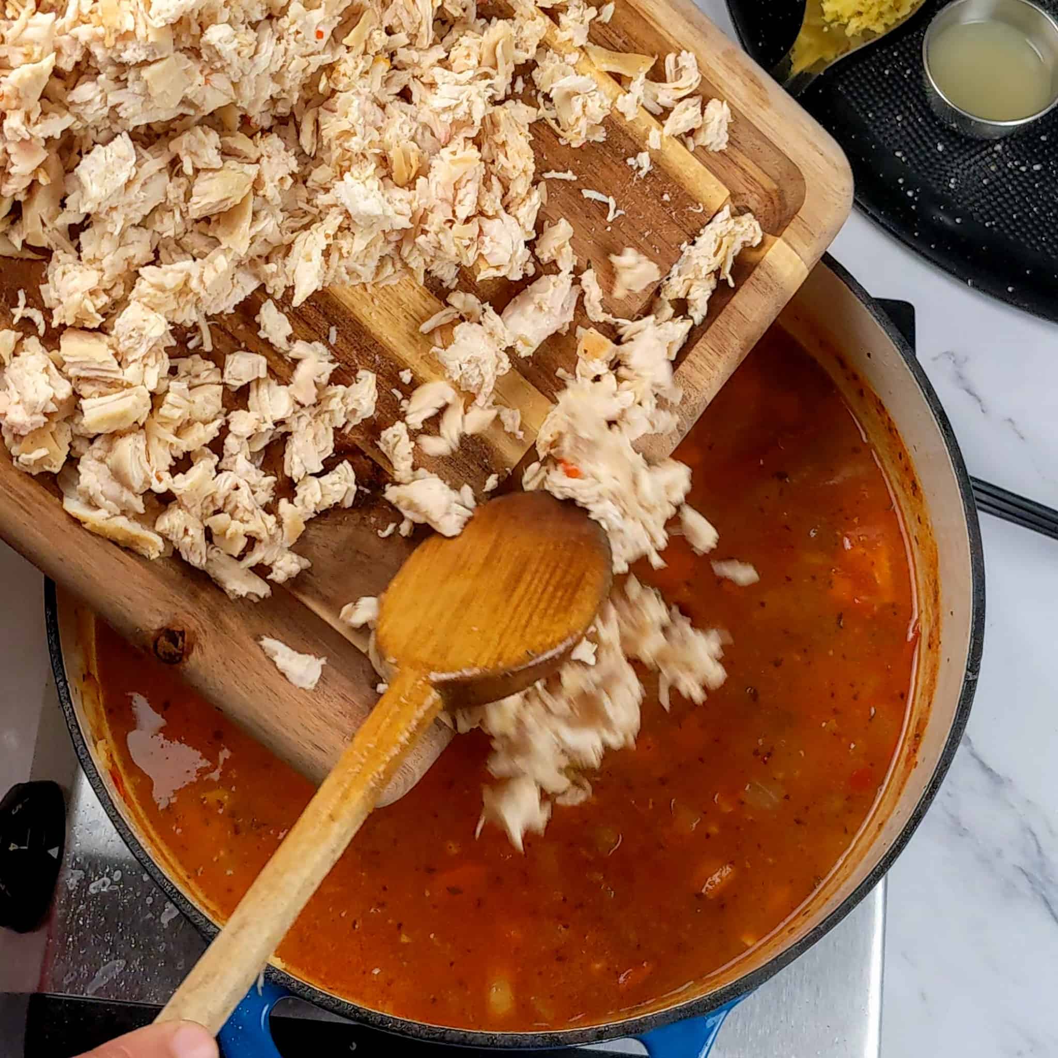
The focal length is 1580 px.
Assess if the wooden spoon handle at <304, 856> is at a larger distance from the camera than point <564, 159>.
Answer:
no
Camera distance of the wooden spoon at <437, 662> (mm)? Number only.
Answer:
464
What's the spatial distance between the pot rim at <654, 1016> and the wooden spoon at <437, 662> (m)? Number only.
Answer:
0.140
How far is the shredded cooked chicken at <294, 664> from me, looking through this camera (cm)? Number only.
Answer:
48.3
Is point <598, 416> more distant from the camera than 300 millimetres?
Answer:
yes
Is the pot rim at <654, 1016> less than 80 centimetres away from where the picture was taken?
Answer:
yes
